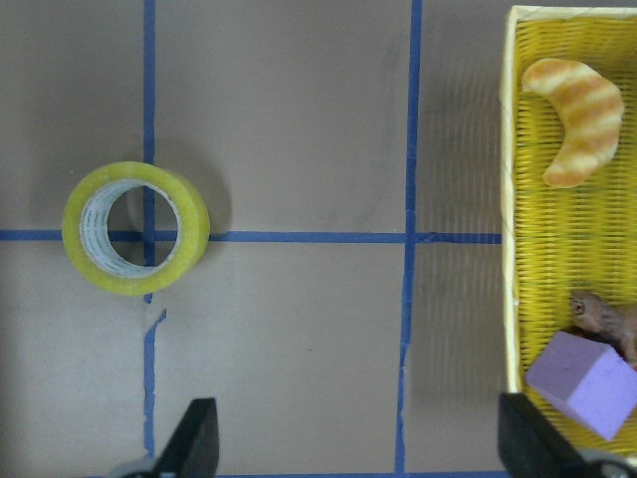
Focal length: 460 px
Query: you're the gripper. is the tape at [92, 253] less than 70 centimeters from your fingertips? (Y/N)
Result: Y
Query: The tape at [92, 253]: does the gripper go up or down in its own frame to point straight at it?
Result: up
